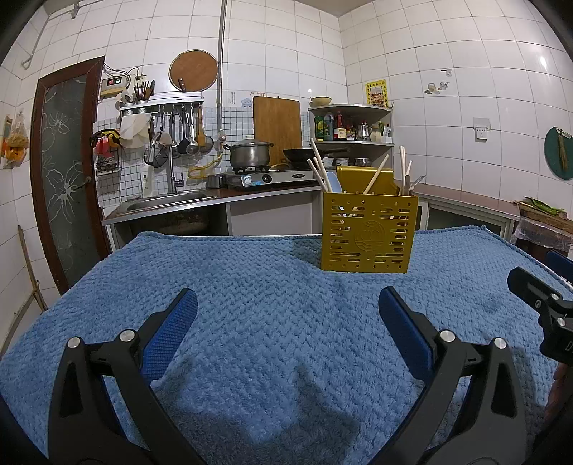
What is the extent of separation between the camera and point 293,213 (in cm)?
132.4

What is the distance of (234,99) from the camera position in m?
1.42

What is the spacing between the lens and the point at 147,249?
427mm

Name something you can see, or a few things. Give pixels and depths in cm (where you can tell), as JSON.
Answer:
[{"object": "yellow slotted utensil holder", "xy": [369, 232], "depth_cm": 32.3}, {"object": "pot", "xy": [251, 153], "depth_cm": 121.7}, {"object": "sink", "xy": [168, 202]}, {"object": "corner shelf", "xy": [353, 123], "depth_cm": 176.3}, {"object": "blue towel", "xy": [251, 286], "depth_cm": 31.4}]

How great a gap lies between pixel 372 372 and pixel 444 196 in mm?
1167

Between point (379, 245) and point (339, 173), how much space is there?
0.14 metres

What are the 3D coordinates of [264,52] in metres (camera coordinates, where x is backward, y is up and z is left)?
(-1.416, 1.472, 0.180)

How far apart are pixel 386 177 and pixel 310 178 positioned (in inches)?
39.21

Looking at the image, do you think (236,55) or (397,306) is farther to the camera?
(236,55)

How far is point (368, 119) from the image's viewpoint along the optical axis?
1.74m

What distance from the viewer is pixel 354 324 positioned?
0.23 meters

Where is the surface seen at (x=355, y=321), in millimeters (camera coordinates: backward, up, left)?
(-234, -109, -81)

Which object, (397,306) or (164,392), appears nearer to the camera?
(397,306)

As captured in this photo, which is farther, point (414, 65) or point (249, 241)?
point (414, 65)

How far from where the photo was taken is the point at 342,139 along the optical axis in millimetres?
1719

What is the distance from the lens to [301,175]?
1.29 meters

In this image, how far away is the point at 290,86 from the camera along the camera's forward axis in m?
1.63

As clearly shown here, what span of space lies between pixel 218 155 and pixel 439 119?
1717 millimetres
